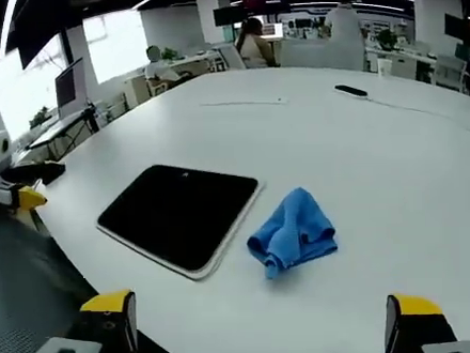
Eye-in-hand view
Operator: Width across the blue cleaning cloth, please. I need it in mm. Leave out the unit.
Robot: 84
